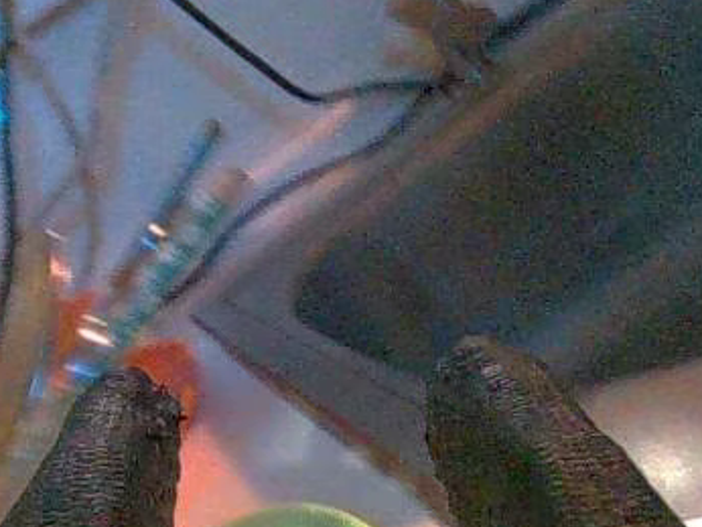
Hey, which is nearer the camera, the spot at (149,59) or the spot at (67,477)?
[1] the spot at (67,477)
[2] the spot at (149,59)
[1]
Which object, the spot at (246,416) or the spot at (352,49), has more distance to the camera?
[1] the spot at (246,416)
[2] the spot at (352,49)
[2]
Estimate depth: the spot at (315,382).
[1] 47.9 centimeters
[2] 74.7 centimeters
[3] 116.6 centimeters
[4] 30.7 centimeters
[4]
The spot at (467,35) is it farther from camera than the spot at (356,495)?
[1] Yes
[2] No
[1]
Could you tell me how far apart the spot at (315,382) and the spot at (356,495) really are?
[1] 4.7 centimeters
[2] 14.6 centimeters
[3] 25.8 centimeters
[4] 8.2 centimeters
[4]
